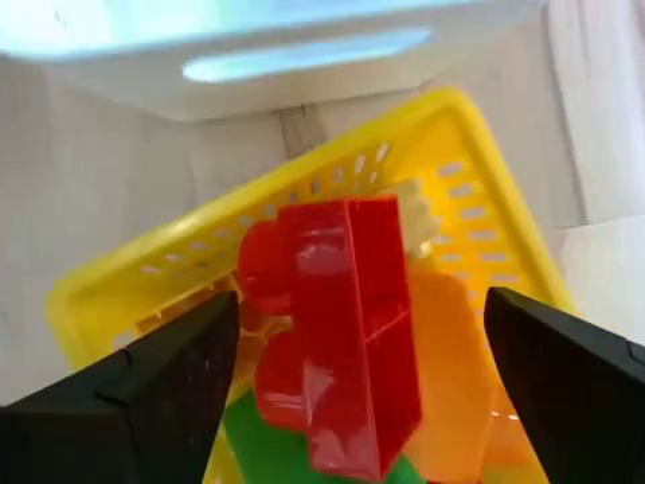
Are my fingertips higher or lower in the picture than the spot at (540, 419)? higher
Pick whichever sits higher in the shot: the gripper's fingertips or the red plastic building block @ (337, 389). the gripper's fingertips
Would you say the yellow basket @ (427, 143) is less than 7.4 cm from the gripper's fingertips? yes
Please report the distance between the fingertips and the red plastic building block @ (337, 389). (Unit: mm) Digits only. 22
